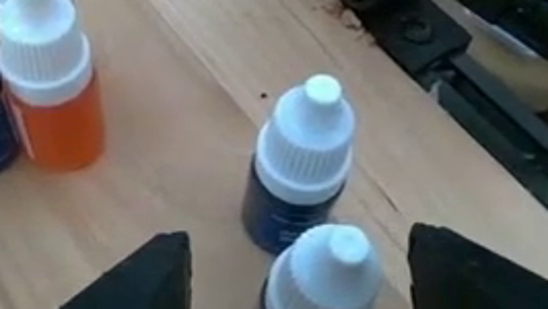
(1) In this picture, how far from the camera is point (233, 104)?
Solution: 16.4 cm
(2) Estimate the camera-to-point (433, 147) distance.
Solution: 16.6 cm
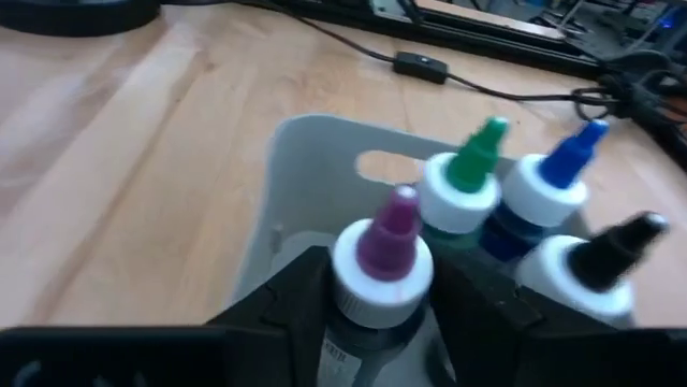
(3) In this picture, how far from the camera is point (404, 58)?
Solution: 36.9 cm
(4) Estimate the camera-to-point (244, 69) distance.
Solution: 31.5 cm
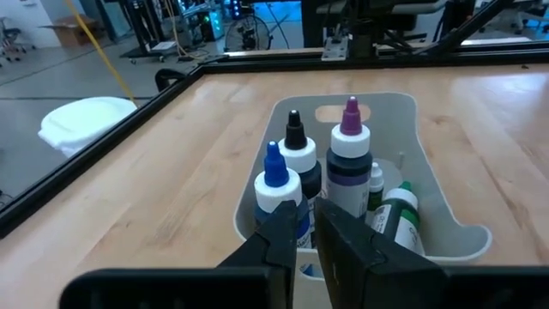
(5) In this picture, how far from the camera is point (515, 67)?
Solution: 49.4 cm
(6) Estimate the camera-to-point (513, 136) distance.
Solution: 33.3 cm
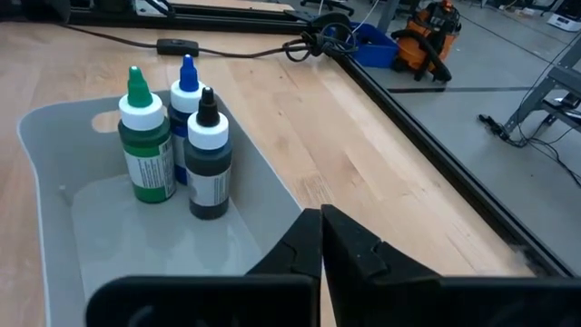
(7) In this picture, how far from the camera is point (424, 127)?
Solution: 40.5 cm
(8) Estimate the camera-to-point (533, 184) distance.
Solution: 183.0 cm
